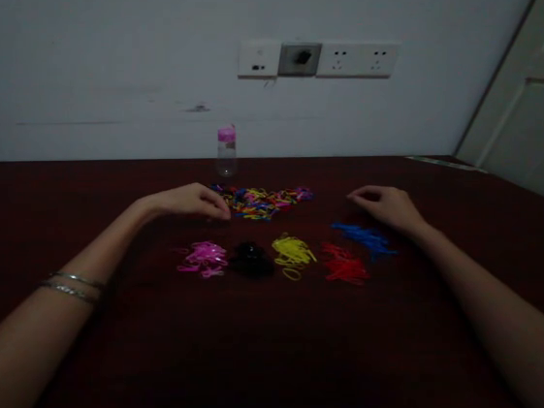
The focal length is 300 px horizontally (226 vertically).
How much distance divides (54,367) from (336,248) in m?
0.35

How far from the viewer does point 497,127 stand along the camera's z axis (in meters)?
0.75

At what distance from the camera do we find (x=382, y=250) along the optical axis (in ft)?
1.51

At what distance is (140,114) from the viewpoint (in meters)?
0.61

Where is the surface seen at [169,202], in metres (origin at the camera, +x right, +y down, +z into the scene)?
(-0.129, -0.002, 0.365)

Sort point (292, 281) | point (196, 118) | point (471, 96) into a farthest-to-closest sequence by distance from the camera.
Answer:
1. point (471, 96)
2. point (196, 118)
3. point (292, 281)

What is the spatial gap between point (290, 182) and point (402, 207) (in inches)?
15.80

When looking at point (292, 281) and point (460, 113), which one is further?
point (460, 113)

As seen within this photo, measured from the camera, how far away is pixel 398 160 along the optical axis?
0.83 metres

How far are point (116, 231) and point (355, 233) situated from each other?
33.5 cm

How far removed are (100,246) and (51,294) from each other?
2.65 inches

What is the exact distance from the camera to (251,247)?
0.43m

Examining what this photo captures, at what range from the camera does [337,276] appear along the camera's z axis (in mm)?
415

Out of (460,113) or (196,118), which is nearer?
(196,118)

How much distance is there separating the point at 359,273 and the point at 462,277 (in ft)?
0.33

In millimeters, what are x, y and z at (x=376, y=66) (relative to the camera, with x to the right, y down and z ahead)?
(224, -391, 641)

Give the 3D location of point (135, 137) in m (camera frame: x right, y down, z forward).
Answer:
(-0.324, -0.205, 0.646)

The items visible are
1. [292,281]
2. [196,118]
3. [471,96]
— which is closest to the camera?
[292,281]

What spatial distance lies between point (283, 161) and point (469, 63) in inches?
19.44

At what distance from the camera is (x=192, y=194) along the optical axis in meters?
0.40

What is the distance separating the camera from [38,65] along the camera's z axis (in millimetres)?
487

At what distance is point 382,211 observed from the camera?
47.8 cm
